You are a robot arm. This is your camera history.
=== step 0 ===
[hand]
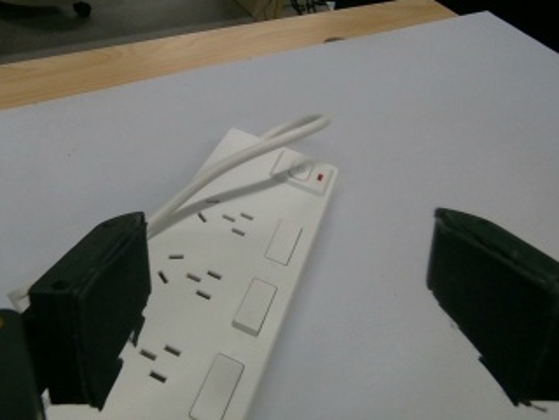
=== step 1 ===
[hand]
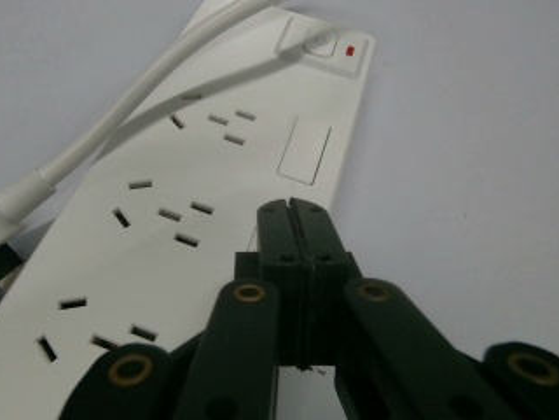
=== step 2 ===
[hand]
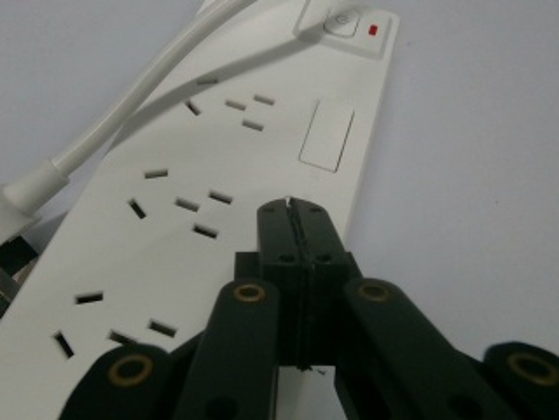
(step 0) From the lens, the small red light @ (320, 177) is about 0.258 m away.
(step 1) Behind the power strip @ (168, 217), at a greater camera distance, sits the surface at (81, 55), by 0.059 m.
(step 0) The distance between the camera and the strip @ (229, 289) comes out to 0.196 m.
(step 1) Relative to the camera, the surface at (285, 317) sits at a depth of 0.080 m.
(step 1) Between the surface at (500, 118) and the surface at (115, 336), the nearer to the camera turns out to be the surface at (115, 336).
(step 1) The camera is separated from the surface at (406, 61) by 0.214 m.
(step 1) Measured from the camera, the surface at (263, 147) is 0.143 m away.
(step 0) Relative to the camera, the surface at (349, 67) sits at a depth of 0.405 m.
